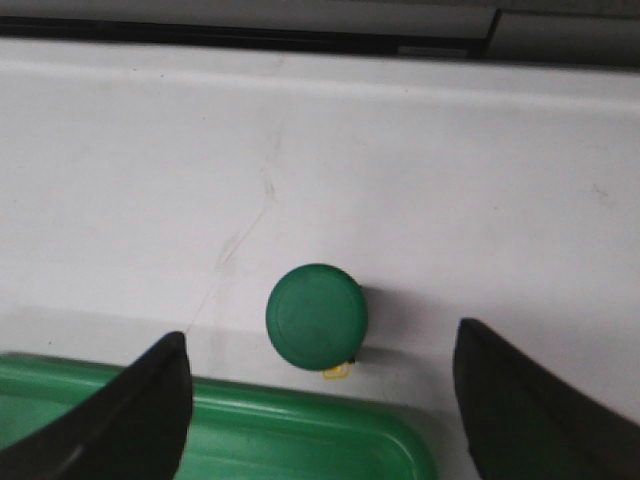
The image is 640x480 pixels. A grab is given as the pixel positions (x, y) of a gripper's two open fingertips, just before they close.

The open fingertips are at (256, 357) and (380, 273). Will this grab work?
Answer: Yes

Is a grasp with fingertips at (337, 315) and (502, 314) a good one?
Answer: No

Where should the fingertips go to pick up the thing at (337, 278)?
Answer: [[274, 376], [369, 266]]

